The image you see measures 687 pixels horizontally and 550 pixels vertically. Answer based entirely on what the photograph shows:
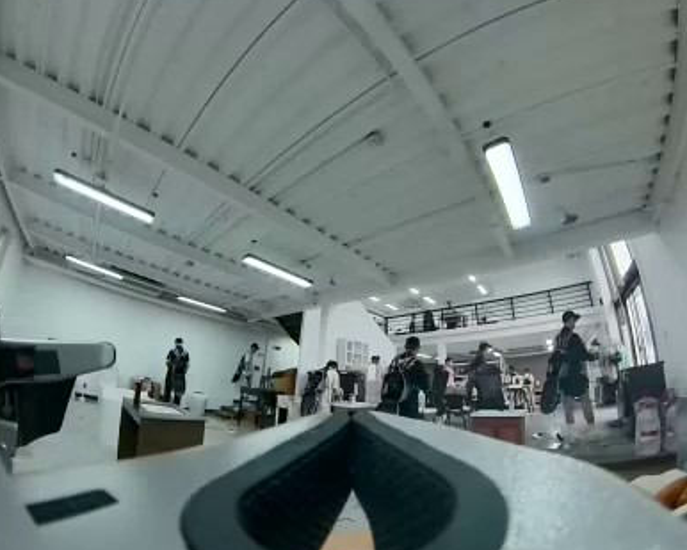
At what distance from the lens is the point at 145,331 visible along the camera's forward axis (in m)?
5.131

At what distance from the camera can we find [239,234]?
11.380 ft

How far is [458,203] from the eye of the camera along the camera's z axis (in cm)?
262.0

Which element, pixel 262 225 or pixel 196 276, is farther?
pixel 196 276

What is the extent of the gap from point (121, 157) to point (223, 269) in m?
2.397

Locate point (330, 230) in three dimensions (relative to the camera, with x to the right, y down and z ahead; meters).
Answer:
(-0.167, -0.555, 3.281)

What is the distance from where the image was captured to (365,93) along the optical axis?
161.6cm

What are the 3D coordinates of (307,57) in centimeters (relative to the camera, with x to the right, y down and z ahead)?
(-23.6, -136.5, 140.1)

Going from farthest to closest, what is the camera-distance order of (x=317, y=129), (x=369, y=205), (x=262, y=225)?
(x=262, y=225)
(x=369, y=205)
(x=317, y=129)

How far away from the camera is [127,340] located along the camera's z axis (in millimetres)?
4832

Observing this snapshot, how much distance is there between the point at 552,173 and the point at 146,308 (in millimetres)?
7413

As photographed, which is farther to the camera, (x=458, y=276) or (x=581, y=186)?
(x=458, y=276)

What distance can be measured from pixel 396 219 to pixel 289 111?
1.671m

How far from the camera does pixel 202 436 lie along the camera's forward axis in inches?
63.48

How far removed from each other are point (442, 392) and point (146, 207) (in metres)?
4.949

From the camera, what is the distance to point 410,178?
2.363 meters

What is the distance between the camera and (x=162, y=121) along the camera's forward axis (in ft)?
5.902

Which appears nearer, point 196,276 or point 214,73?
point 214,73

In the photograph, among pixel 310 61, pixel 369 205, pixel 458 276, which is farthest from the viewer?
pixel 458 276

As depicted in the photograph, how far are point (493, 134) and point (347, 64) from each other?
1.223m

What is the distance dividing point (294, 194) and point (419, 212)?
1.354 meters

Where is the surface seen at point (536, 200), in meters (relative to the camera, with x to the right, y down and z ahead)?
(2.038, -0.799, 2.392)

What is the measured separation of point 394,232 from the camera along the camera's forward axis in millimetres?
3209
